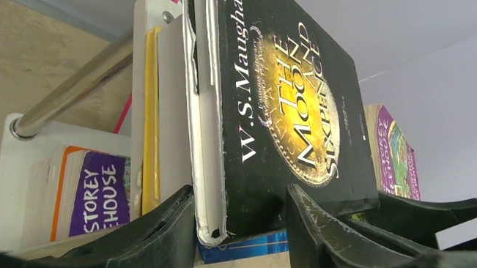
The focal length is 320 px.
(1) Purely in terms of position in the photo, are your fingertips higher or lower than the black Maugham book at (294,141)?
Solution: Lower
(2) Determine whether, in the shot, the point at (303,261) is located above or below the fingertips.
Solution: Below
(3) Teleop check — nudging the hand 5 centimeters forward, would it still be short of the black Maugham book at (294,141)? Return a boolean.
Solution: False
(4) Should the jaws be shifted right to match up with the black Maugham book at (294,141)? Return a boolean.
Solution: True
